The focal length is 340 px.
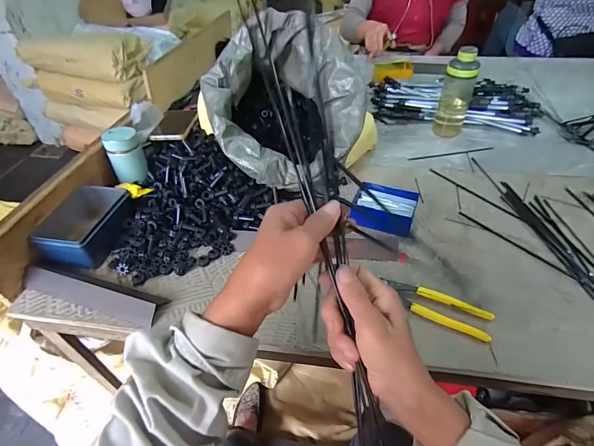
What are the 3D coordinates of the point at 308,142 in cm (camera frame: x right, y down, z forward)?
(2.6, -18.1, 78.4)

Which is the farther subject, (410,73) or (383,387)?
(410,73)

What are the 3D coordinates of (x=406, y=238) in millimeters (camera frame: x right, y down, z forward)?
(190, 29, 588)

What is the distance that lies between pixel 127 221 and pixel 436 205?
1.938 feet

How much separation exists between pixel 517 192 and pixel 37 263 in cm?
90.7

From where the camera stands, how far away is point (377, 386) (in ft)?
0.891

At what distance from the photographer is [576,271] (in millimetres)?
531

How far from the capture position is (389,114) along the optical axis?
3.148 feet

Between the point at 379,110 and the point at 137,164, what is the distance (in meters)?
0.643

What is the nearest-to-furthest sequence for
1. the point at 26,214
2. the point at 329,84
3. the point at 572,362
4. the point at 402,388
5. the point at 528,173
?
the point at 402,388 → the point at 572,362 → the point at 26,214 → the point at 329,84 → the point at 528,173

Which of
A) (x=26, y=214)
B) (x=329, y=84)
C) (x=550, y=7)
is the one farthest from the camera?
(x=550, y=7)

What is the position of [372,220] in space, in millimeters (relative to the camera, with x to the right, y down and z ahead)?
(134, -4, 607)

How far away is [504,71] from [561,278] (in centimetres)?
98.3

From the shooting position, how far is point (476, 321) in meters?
0.472

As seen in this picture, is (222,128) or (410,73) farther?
(410,73)

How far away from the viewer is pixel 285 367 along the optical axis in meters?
1.072

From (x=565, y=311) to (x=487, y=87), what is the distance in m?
0.812

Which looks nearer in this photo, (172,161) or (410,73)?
(172,161)

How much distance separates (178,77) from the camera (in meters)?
0.980

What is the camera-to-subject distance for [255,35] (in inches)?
27.36

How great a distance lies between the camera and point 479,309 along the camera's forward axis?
18.79 inches

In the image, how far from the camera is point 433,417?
0.809 feet

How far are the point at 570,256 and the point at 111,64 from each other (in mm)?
2571
